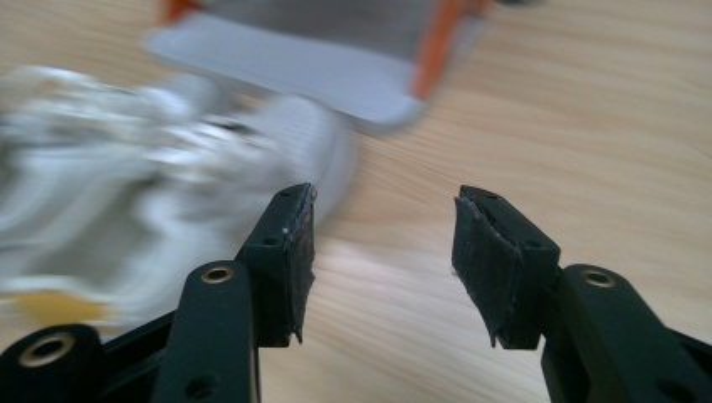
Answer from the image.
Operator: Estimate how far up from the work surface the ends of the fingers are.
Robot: The drop is 0.069 metres.
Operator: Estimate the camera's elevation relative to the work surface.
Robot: The camera is at 0.165 metres.
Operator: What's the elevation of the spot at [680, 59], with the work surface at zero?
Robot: It's 0.000 metres up.
